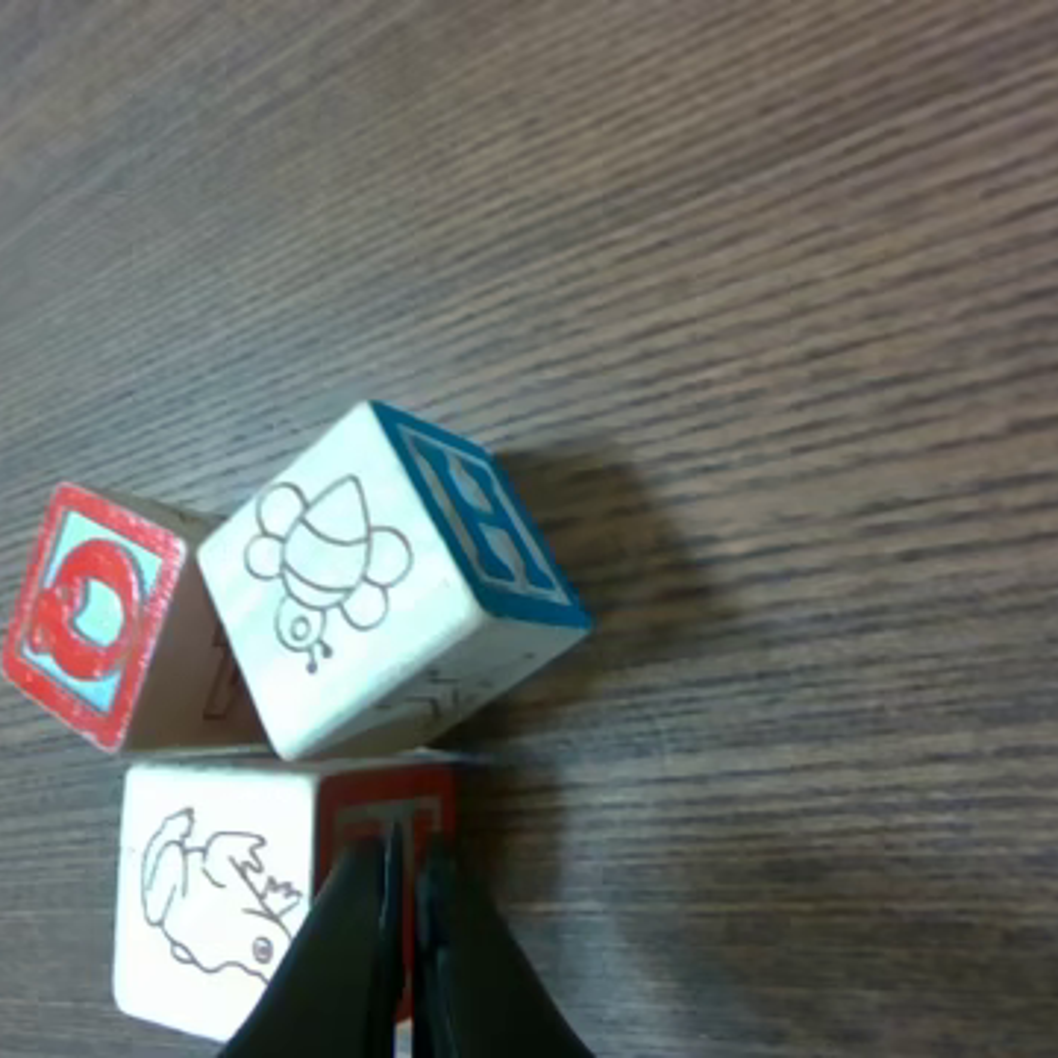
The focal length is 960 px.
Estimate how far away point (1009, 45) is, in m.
0.103
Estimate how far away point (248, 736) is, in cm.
13.8
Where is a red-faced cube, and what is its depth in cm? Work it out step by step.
Position in the image: (116, 656)
Edge pixels: (124, 498), (135, 750)
Apparent size = √((135 - 124)² + (750 - 498)²) = 252 px
Physical size ≈ 3.3 cm
Depth = focal length × physical size / apparent size = 960 × 3.3 / 252 = 12.6 cm
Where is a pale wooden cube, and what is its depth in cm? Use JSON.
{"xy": [392, 589], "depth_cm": 10.0}
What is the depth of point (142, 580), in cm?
12.2
